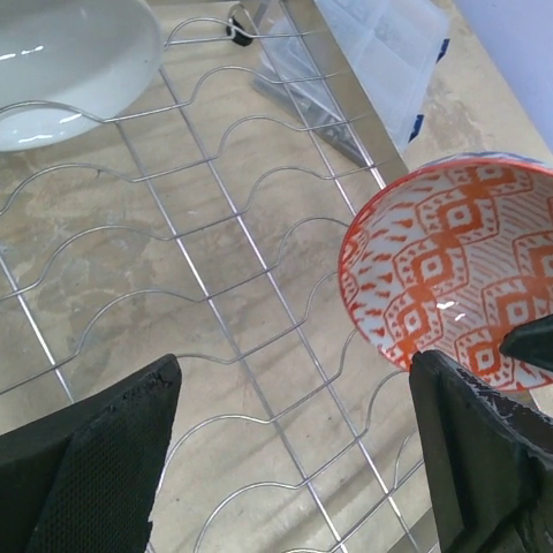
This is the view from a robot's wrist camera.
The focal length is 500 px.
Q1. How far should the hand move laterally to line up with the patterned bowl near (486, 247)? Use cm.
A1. 7.2 to the right

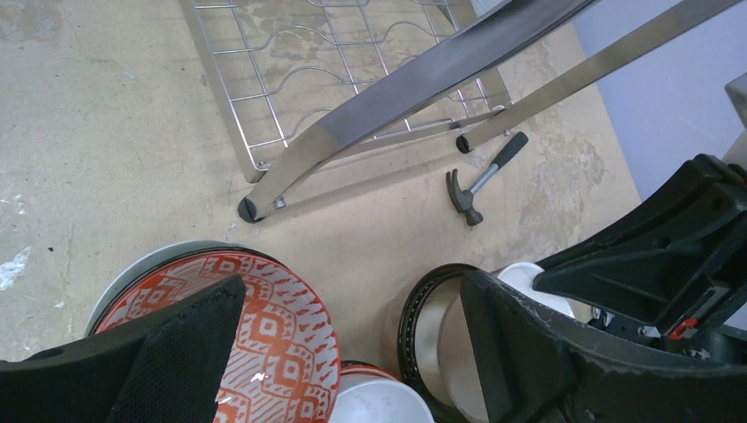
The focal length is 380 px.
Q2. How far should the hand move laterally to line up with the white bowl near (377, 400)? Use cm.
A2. 0.7 to the right

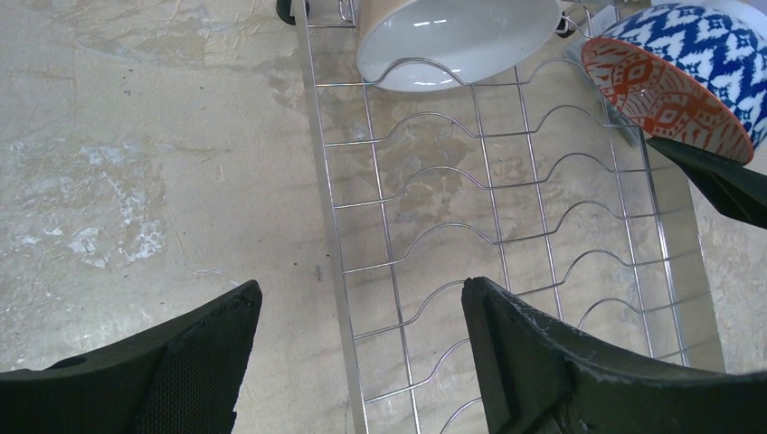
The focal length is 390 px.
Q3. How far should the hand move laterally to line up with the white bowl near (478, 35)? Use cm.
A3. 6.9 to the right

